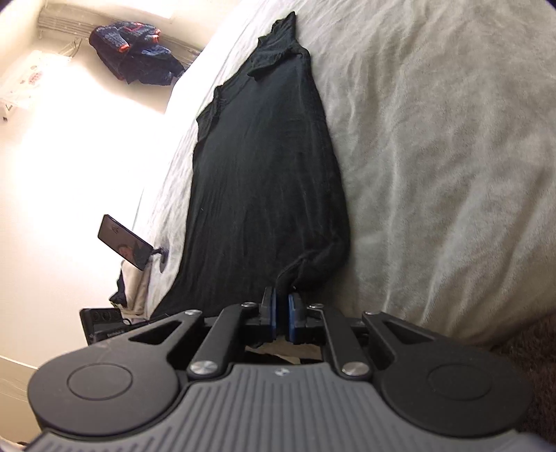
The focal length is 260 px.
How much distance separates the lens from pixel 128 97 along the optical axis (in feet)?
6.689

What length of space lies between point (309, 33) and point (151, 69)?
246.9cm

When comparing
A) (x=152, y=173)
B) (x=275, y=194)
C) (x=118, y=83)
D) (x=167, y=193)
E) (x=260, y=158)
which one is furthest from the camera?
(x=118, y=83)

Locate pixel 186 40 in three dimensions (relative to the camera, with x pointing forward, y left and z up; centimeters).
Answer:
(211.4, 102.7, 207.8)

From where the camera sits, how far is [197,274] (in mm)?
371

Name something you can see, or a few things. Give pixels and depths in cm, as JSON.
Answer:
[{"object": "mount", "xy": [123, 243], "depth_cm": 54.4}]

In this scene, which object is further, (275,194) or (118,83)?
(118,83)

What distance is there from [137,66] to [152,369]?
284.4 cm

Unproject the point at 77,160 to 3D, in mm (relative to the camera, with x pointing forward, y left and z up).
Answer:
(1615, 1707, 592)

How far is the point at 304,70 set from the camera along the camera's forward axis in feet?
0.881

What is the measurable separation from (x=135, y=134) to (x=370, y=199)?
2517mm

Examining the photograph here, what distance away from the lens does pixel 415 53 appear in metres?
0.156

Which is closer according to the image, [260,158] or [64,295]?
[260,158]

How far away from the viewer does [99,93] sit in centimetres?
183.5

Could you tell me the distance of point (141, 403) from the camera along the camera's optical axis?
0.138 feet

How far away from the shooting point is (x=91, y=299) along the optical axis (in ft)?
4.784

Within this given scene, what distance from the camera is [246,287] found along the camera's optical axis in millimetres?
263

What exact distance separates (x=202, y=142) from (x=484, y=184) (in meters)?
0.550
